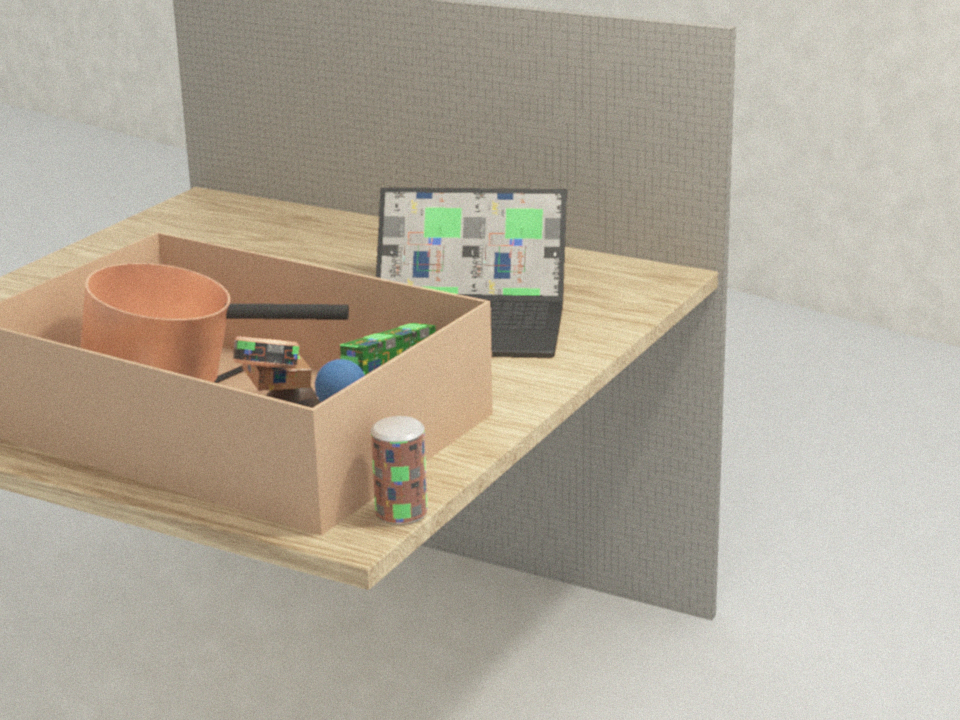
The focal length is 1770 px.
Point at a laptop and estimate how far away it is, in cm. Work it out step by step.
Pixel: (483, 255)
Edge pixels: (376, 270), (563, 273)
Apparent span = sqrt((563 - 376)^2 + (273 - 270)^2) = 187 px
Physical span ≈ 30.4 cm
Depth = focal length * physical span / apparent span = 1770 * 30.4 / 187 = 287.7 cm
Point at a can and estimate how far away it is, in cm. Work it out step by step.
Pixel: (399, 470)
Edge pixels: (397, 416), (401, 524)
Apparent span = sqrt((401 - 397)^2 + (524 - 416)^2) = 108 px
Physical span ≈ 13.4 cm
Depth = focal length * physical span / apparent span = 1770 * 13.4 / 108 = 219.6 cm
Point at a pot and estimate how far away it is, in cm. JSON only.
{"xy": [172, 301], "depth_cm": 257.8}
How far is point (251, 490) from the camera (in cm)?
221.8
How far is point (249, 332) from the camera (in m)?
2.682
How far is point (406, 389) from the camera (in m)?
2.281
